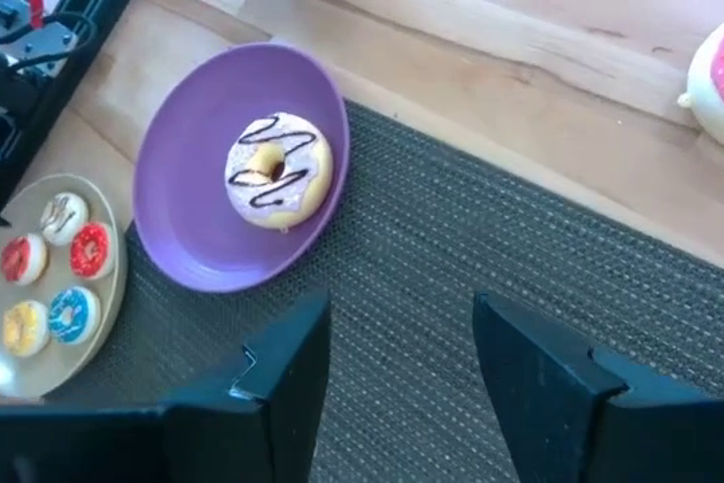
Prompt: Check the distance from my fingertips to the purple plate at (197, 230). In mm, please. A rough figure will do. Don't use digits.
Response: Two hundred eighty-seven millimetres

